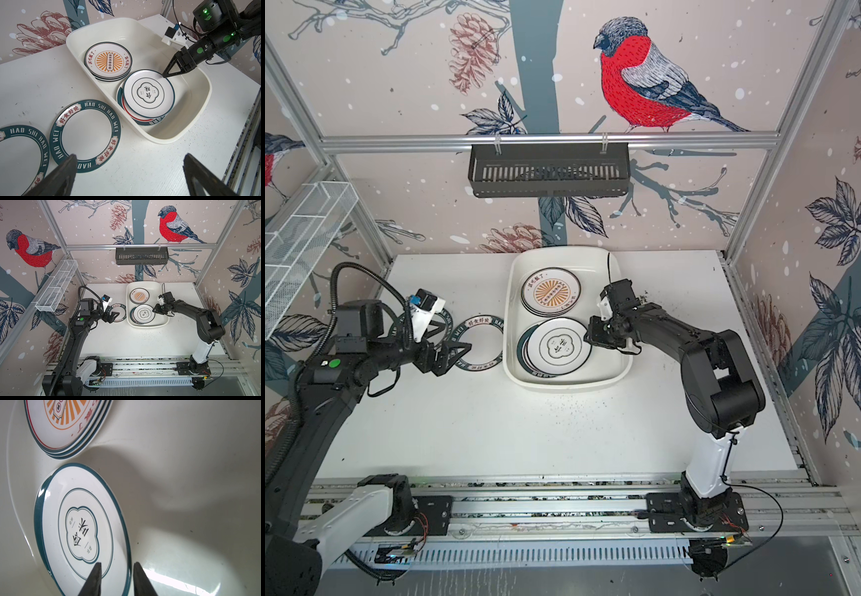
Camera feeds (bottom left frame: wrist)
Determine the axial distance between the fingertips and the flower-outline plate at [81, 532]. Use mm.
63
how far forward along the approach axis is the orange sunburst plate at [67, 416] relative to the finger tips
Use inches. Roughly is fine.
5
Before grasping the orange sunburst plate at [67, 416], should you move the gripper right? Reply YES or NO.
NO.
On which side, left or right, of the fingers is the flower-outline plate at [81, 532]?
left
